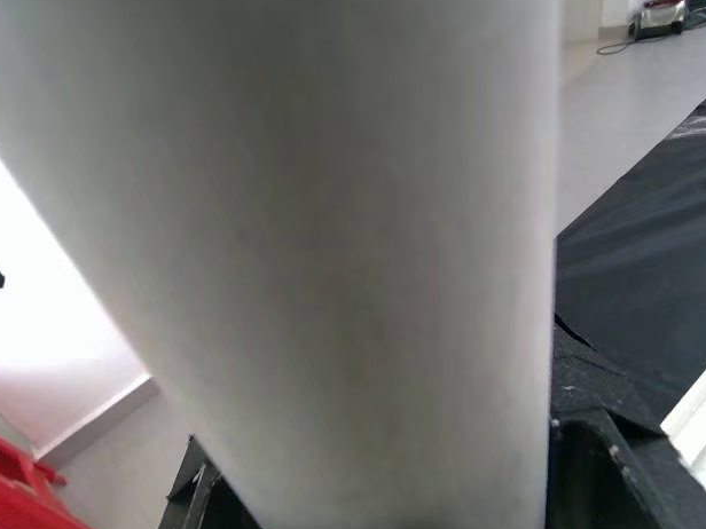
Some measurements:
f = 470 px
Q: the depth at the leg at x=329, y=255? Use millimeters.
A: 47
Q: At what distance from the camera does pixel x=203, y=237 appear? Use millimeters.
A: 47
Q: Estimate the true distance between the leg at x=329, y=255 and pixel x=570, y=434. Use millimeters.
A: 43
Q: Tell me how far into the scene pixel x=452, y=108 sits, measured from the camera. Use millimeters.
A: 45
Q: How far from the camera would you say pixel x=224, y=484 is? Use millimeters.
A: 67
Q: Estimate the distance from the camera to pixel x=432, y=385. Use millimeters.
A: 56
